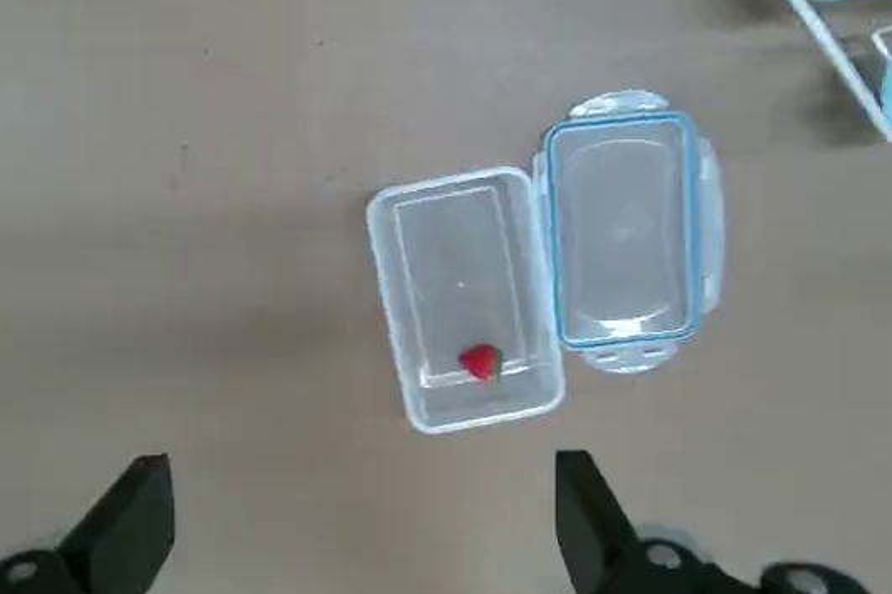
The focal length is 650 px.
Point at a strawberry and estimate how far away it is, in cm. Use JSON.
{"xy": [484, 363], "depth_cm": 56.9}
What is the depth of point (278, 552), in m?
0.61
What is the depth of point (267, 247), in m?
0.57
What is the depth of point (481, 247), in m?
0.57
